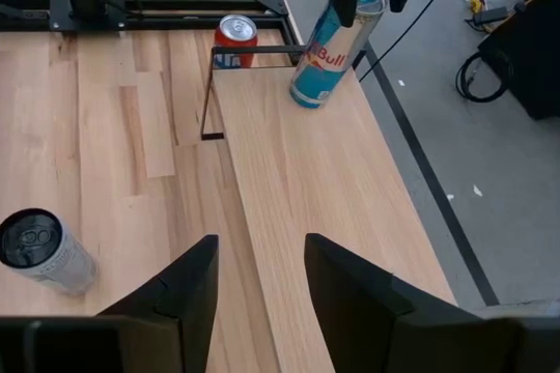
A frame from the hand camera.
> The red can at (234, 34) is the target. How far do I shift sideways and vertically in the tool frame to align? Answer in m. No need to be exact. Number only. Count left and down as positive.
(+0.01, -0.09)
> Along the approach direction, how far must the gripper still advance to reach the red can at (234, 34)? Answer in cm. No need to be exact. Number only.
44
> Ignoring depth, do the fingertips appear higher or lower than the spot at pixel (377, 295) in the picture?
higher
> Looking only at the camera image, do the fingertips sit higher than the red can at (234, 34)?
no
